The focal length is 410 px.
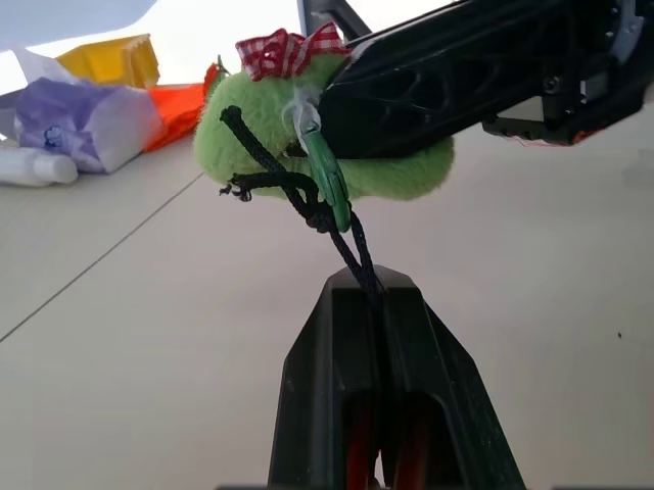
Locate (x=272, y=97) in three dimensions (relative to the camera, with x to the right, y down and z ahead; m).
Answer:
(-0.013, -0.035, 0.094)

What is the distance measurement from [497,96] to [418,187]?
0.03 m

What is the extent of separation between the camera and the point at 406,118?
9.6cm

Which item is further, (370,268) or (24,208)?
(24,208)

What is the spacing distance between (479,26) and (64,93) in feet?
1.52

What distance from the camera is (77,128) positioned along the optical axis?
0.41 metres

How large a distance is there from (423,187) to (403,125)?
0.02 metres

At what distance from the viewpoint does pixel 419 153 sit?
104mm

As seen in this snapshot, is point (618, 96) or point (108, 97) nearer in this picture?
point (618, 96)

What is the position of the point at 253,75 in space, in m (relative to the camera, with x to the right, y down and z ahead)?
(-0.017, -0.040, 0.093)

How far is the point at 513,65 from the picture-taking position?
9.6 centimetres

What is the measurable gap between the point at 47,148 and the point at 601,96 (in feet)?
1.63

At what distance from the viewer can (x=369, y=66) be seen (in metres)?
0.09

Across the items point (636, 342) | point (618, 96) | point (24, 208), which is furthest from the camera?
point (24, 208)

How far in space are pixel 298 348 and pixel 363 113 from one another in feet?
0.18

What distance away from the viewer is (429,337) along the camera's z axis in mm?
68

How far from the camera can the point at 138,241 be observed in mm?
304

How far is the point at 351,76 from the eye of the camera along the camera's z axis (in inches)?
3.61

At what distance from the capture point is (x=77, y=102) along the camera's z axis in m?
0.41

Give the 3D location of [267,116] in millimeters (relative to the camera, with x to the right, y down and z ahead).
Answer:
(-14, -31, 94)

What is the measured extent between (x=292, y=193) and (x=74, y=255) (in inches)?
10.95

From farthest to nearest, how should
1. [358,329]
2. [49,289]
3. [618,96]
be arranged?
[49,289] > [618,96] > [358,329]

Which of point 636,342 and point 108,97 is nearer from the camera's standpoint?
point 636,342
